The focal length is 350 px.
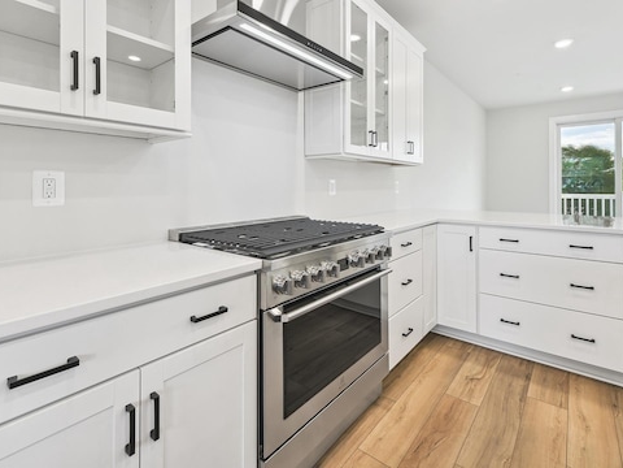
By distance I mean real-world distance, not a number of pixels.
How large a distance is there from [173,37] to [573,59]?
4.37m

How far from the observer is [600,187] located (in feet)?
17.7

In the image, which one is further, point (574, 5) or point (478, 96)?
point (478, 96)

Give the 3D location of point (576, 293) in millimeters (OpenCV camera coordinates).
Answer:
(1675, 372, 2200)

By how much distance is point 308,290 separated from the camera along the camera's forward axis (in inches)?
54.0

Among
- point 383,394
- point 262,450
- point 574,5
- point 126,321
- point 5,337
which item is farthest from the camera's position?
point 574,5

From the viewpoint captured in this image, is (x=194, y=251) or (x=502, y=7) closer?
(x=194, y=251)

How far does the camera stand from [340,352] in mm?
1621

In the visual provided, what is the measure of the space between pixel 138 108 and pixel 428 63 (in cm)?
372

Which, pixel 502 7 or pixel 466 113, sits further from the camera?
pixel 466 113

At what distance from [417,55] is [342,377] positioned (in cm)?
259

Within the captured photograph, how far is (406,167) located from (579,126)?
3.92m

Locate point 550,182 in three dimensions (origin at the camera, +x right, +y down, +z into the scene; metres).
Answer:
(3.89, -0.83, 5.66)

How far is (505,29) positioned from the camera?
316 cm

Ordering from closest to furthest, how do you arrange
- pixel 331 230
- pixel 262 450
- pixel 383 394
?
1. pixel 262 450
2. pixel 331 230
3. pixel 383 394

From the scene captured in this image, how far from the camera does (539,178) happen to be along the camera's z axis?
5.77 meters

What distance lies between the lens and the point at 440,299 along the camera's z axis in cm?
275

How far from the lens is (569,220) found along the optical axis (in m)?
2.48

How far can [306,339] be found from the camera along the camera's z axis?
1415 mm

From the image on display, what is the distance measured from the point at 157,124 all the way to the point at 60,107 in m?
0.30

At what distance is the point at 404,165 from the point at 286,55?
1941 mm

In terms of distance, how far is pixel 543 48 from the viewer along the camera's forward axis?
140 inches

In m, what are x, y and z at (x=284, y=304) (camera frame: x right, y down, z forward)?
(-0.10, 0.26, 1.29)
